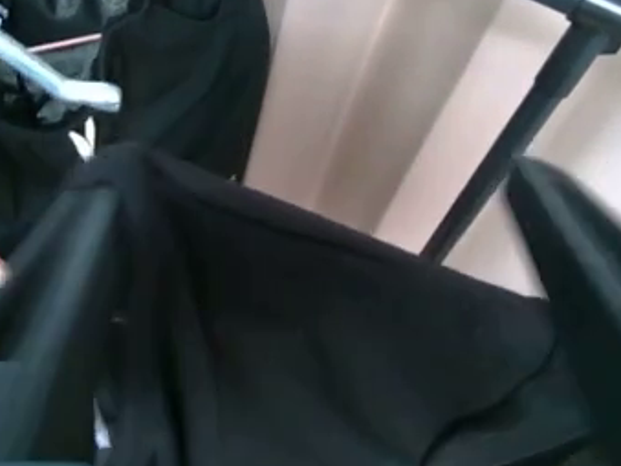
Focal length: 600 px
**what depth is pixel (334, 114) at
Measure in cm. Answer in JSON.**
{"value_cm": 71.6}

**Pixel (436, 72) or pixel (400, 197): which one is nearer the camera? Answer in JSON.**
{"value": "pixel (436, 72)"}

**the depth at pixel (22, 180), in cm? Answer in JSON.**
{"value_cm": 58.9}

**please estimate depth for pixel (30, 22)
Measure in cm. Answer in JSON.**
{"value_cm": 50.6}

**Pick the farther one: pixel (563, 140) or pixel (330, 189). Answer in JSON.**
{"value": "pixel (330, 189)"}

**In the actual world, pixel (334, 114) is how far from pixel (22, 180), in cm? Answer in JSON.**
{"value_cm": 35.8}

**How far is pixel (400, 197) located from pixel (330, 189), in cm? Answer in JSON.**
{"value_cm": 9.6}

